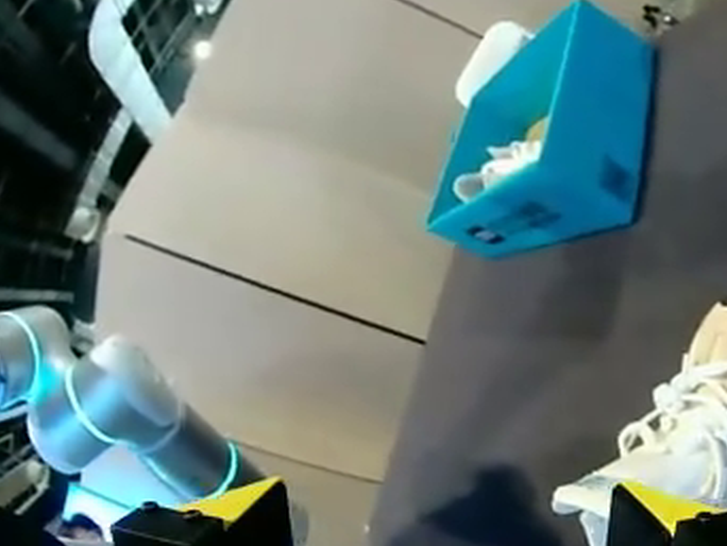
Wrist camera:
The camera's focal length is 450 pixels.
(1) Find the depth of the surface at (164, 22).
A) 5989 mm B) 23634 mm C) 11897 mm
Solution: A) 5989 mm
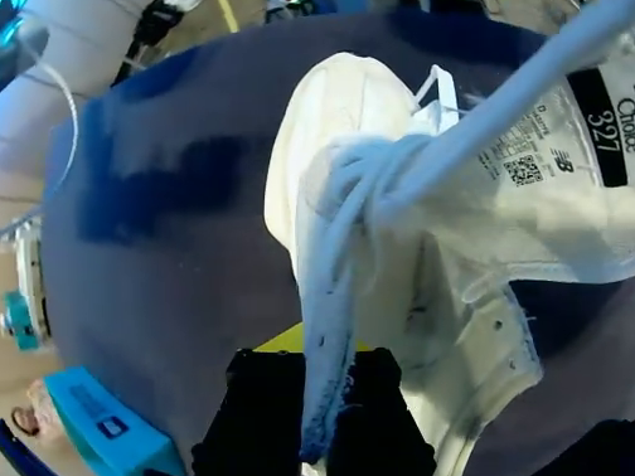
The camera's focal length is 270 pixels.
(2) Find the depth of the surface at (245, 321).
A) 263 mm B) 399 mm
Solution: A) 263 mm
